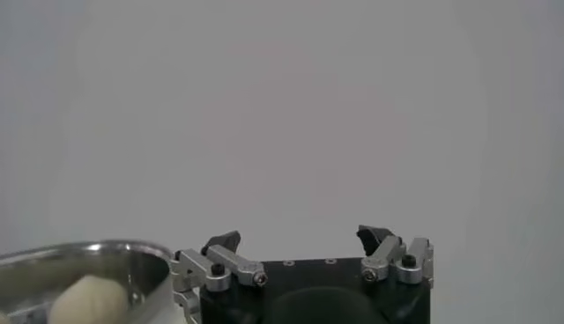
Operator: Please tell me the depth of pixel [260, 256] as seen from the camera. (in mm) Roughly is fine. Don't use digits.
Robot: Five hundred thirty-nine millimetres
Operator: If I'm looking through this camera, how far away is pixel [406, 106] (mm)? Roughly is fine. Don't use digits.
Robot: Four hundred forty-five millimetres
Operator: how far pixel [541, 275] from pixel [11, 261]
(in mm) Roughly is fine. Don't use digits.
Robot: Seven hundred thirty millimetres
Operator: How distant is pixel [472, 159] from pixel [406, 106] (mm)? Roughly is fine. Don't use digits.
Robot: One hundred twenty-six millimetres
